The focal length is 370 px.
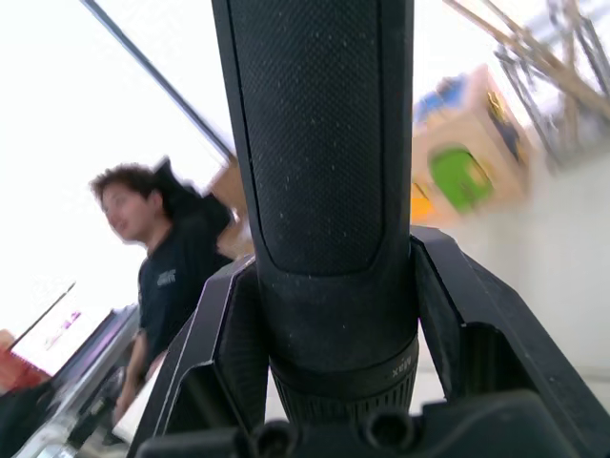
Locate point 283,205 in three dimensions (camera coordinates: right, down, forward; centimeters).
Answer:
(-0.4, -0.4, 6.6)

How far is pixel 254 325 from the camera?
8.1cm

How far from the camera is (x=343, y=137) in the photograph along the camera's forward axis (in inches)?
2.38

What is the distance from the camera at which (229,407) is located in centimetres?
6.3

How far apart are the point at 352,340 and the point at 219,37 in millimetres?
61

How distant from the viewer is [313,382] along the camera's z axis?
0.079 meters

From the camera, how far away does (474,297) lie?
0.063 metres

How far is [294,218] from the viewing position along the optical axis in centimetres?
6.6

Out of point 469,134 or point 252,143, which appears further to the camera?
point 469,134

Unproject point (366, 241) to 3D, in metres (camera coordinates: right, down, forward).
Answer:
(0.011, 0.003, 0.068)

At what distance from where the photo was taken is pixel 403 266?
0.075 metres

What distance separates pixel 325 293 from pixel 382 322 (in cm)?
1.4

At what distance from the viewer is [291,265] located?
0.070 m

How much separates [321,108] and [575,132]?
39.5 centimetres

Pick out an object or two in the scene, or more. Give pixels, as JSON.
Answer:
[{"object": "person", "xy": [156, 258]}]

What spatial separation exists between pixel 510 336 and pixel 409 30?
1.99 inches

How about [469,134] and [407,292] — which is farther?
[469,134]
